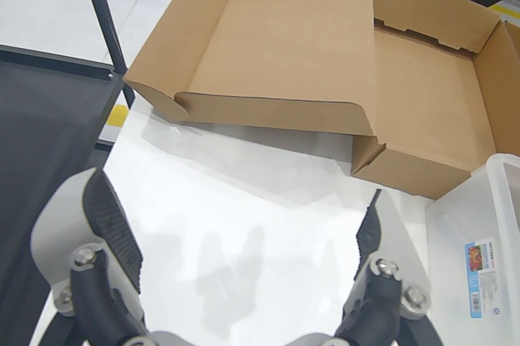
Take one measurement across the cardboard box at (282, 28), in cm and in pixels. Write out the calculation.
Physical span ≈ 24.4 cm
Edges: (160, 20), (373, 35)
Span in the image = sqrt((373 - 160)^2 + (35 - 20)^2) = 214 px
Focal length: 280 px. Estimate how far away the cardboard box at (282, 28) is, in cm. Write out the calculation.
Distance from the camera = focal length * physical span / span in the image = 280 * 24.4 / 214 = 31.9 cm
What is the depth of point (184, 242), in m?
0.263
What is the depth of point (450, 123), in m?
0.354
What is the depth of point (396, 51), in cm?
40.8
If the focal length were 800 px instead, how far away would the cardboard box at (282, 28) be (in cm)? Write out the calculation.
Distance from the camera = focal length * physical span / span in the image = 800 * 24.4 / 214 = 91.2 cm
